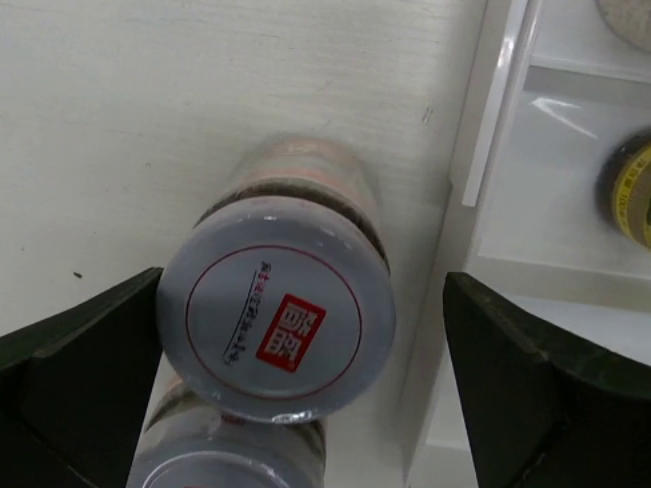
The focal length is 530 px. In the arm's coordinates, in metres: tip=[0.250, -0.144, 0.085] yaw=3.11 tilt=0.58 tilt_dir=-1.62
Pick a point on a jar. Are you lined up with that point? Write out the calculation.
Jar: at (275, 308)
Spot straight below the gripper: (304, 282)
Offset right in the image ≈ -0.006 m
Offset up in the image ≈ 0.002 m
Image right, in the arm's axes = (cos(yaw), sin(yaw)) = (cos(3.11), sin(3.11)) = (-1.000, 0.032)
Image up, in the arm's axes = (-sin(yaw), cos(yaw)) = (-0.032, -1.000)
Move = offset right * image right + offset up * image up = -0.006 * (-1.000, 0.032) + 0.002 * (-0.032, -1.000) = (0.006, -0.002) m
New position = tip + move = (0.250, -0.144) + (0.006, -0.002) = (0.256, -0.146) m
Distance to move = sqrt(0.006^2 + (-0.002)^2) = 0.006 m
Lined up (within 0.02 m)? 0.006 < 0.02, so yes
